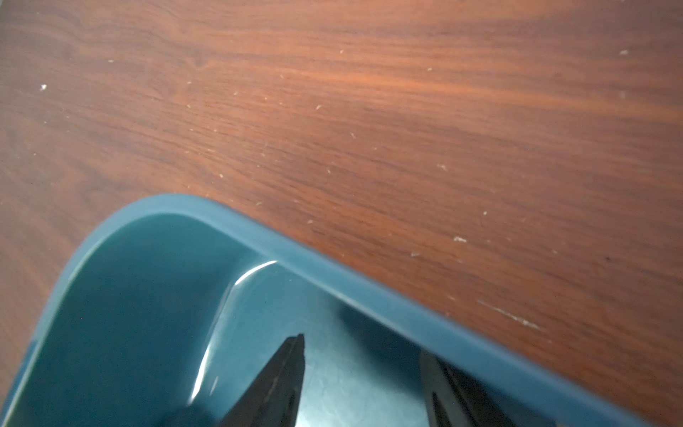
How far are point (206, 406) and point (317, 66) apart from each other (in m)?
0.185

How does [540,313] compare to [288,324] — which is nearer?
[540,313]

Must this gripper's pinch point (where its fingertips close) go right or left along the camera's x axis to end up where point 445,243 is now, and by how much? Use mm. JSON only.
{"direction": "right", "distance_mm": 42}

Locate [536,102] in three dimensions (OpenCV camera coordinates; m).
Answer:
(0.084, -0.048, 0.109)

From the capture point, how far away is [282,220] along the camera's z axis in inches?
5.30

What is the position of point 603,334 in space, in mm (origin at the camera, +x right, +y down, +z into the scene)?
(94, 42, 89)

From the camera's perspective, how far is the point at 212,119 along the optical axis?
0.162 metres

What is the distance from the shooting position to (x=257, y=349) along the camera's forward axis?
120 mm

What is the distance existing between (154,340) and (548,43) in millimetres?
222

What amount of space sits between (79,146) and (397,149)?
10.25 inches

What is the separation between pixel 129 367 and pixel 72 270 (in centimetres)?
4.8

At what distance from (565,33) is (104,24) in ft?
1.154

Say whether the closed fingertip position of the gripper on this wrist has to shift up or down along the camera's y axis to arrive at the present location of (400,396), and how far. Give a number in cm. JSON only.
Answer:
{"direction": "down", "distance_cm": 2.1}

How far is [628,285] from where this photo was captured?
0.294ft

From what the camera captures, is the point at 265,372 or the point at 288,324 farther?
the point at 288,324

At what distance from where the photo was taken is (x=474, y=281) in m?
0.104

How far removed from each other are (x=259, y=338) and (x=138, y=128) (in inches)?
6.96

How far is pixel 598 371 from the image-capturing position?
0.088 m

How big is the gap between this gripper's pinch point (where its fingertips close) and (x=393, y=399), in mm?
28

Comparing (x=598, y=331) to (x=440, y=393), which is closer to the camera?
(x=440, y=393)

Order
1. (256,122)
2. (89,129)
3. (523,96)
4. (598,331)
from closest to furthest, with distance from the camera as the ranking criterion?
(598,331) → (523,96) → (256,122) → (89,129)

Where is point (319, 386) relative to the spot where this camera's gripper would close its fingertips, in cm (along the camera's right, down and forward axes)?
(-1.5, 2.3, 1.4)

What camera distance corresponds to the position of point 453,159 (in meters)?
0.115

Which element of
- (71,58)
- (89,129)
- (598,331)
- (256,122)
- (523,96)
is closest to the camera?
(598,331)

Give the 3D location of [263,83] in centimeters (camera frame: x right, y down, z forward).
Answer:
(-5.7, -8.0, 15.5)

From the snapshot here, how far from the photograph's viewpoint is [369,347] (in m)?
0.107

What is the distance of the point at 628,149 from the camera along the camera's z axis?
0.097 m
